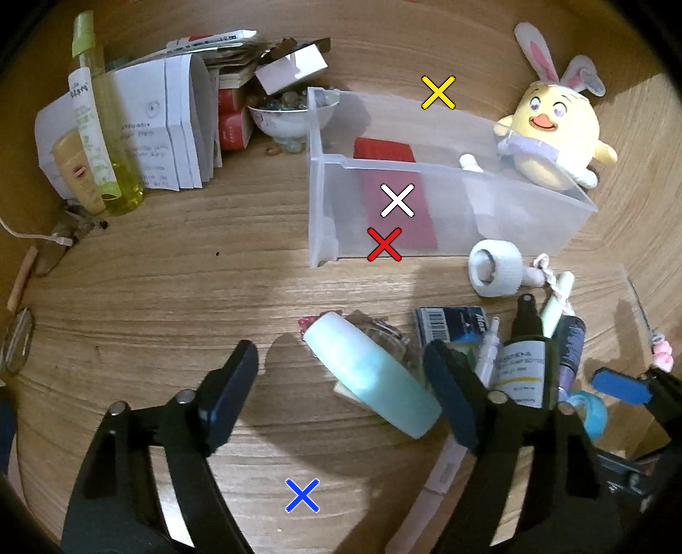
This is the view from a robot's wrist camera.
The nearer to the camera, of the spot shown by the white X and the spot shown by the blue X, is the spot shown by the blue X.
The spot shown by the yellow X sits 12 inches from the camera.
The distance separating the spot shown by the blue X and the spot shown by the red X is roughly 6 inches.
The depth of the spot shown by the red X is 7 inches.
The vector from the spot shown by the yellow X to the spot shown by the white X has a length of 12 inches.
